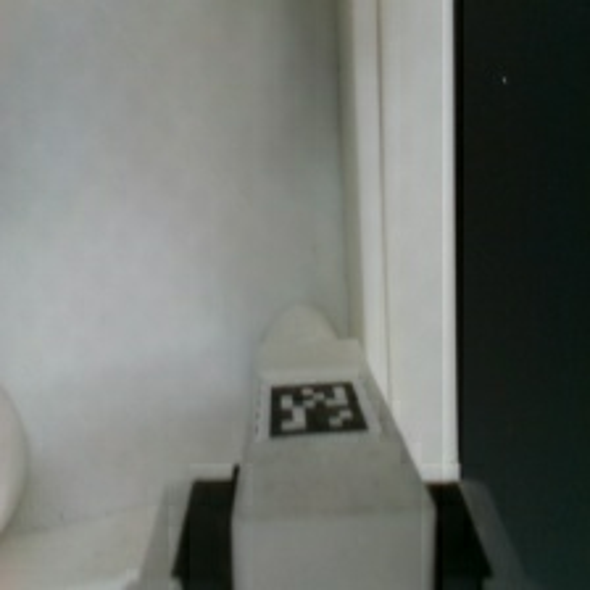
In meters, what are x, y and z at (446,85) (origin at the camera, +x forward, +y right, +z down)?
(0.118, 0.041, -0.032)

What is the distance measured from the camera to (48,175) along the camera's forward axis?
137 mm

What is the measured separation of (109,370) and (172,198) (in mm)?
41

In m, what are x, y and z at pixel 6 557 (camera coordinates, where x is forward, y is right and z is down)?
(0.142, -0.100, 0.051)

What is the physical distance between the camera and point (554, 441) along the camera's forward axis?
6.48 inches

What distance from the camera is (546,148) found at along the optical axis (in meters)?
0.151

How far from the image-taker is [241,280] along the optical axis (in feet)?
0.478

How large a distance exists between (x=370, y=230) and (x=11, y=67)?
117 mm

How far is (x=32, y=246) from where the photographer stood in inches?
5.50

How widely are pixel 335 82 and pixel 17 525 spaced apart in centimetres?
14.3

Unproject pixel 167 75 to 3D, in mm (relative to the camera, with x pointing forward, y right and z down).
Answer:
(136, -43, -39)

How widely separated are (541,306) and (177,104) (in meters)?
0.138

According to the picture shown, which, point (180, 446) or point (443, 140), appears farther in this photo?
point (180, 446)

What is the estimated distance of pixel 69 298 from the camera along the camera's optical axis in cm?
14.3

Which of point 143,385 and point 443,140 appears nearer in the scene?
point 443,140

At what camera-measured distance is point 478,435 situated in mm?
162

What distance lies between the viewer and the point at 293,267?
14.6cm

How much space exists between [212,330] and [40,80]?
0.071 metres

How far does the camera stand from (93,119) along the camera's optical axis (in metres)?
0.136

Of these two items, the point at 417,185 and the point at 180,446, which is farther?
the point at 180,446

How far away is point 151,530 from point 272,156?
0.271 feet
